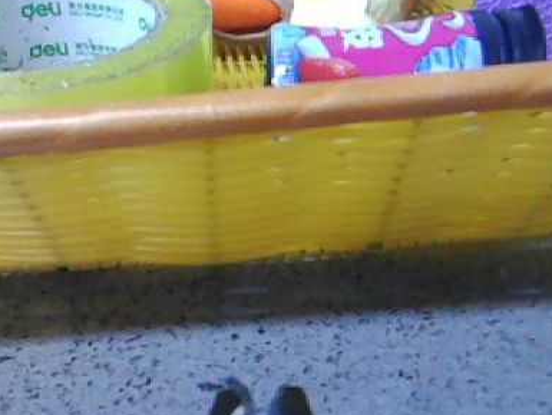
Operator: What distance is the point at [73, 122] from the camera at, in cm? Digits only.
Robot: 13.9
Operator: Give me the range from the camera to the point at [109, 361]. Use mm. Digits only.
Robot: 181
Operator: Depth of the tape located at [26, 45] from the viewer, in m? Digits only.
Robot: 0.263
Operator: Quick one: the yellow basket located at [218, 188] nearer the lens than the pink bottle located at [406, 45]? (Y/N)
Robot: Y
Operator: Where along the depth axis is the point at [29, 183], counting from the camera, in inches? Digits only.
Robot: 6.0
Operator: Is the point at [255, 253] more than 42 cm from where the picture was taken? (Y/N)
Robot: N
